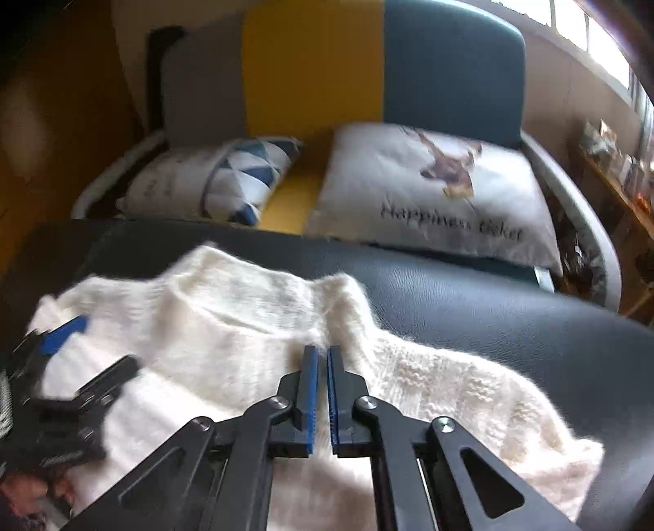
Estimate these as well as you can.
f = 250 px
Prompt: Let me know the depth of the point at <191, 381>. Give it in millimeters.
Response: Roughly 127 mm

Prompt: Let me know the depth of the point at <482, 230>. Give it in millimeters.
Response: Roughly 369 mm

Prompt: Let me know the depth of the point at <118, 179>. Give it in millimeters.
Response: Roughly 546 mm

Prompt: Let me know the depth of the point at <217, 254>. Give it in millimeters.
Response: Roughly 176 mm

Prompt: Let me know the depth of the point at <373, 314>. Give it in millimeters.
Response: Roughly 161 mm

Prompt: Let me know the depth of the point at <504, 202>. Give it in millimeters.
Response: Roughly 348 mm

